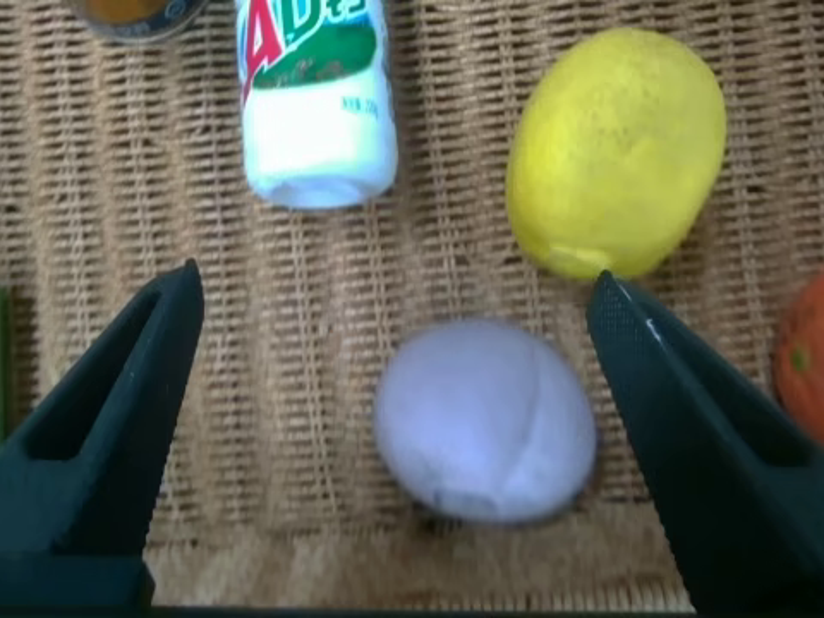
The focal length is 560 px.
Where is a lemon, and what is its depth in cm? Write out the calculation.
Pixel: (617, 150)
Edge pixels: (562, 275), (668, 36)
Apparent span = √((668 - 562)² + (275 - 36)²) = 261 px
True span ≈ 7.6 cm
Distance from the camera = focal length · true span / apparent span = 560 · 7.6 / 261 = 16.3 cm
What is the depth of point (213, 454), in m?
0.208
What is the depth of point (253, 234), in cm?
21.2
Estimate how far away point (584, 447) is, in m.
0.178
